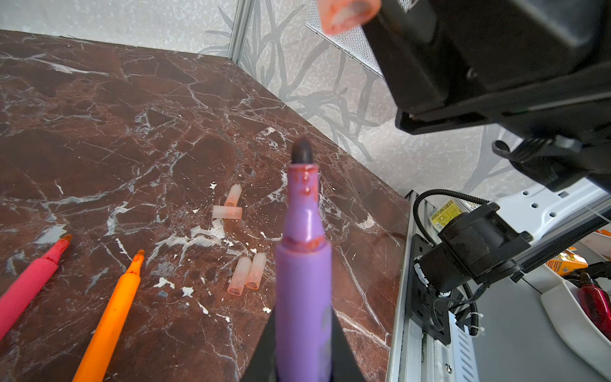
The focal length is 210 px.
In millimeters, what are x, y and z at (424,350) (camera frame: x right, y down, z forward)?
(163, 203, 291)

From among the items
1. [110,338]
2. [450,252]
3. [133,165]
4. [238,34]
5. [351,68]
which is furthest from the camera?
[238,34]

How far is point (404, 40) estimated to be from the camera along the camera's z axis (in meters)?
0.07

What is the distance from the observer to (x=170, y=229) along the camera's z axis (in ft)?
0.79

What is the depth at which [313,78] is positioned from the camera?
2.196 feet

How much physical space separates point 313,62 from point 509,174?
59.8 centimetres

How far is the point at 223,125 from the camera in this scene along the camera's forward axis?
426 millimetres

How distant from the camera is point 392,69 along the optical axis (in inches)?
3.25

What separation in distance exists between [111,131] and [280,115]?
37.0 cm

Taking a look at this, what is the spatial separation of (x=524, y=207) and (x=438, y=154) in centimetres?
34.2

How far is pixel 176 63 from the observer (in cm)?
50.7

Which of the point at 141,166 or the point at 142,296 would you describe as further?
the point at 141,166

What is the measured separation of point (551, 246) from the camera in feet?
1.67

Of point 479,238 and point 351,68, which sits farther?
point 351,68

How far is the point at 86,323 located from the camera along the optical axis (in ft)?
0.54

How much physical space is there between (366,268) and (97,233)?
338 millimetres

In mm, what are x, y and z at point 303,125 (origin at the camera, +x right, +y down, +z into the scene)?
(-4, -172, 608)

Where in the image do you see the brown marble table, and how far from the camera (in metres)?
[132,132], 0.310 metres
